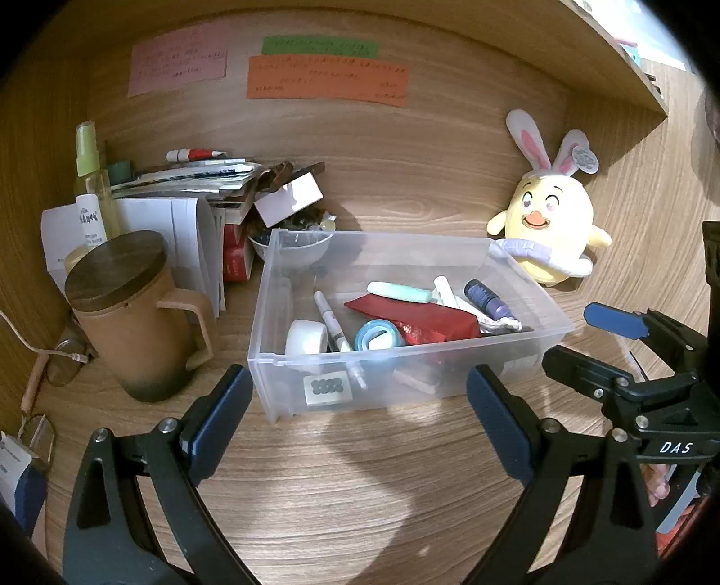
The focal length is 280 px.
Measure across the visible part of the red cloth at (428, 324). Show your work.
Actual span ≈ 10.4 cm
Edges: (367, 315), (479, 332)
Span in the image = √((479 − 367)² + (332 − 315)²) = 113 px
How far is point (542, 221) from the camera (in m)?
0.324
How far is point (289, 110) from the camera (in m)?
0.286
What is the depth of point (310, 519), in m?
0.128
